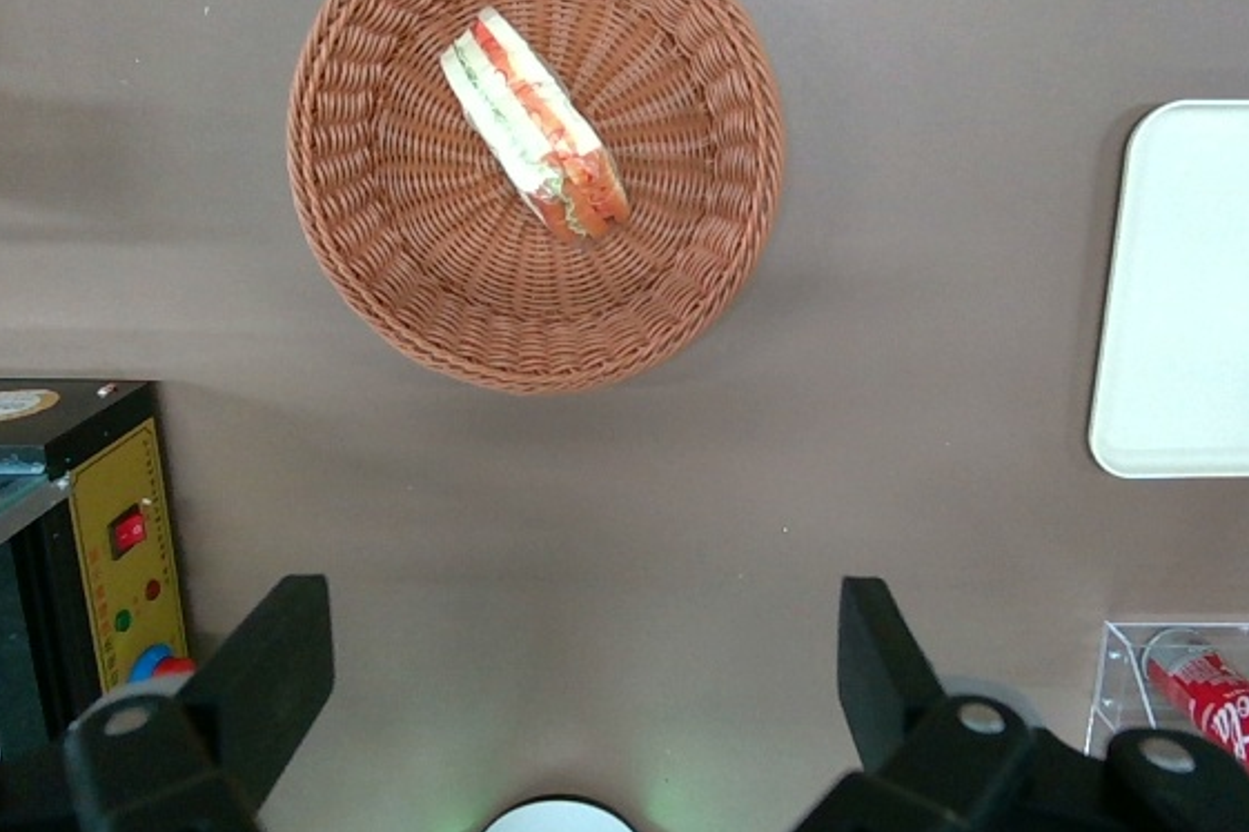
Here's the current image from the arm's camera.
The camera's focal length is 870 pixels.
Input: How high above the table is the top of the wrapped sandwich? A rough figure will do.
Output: About 12 cm.
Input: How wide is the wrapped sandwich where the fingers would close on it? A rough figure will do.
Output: About 5 cm.
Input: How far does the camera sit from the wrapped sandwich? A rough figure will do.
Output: About 45 cm.
